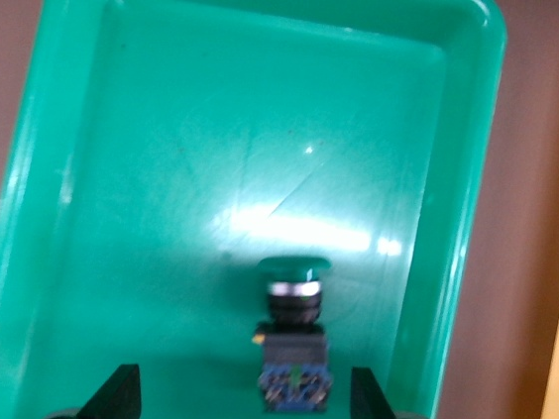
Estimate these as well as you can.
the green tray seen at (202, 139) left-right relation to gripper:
Left.
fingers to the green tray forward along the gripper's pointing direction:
7.8 cm.
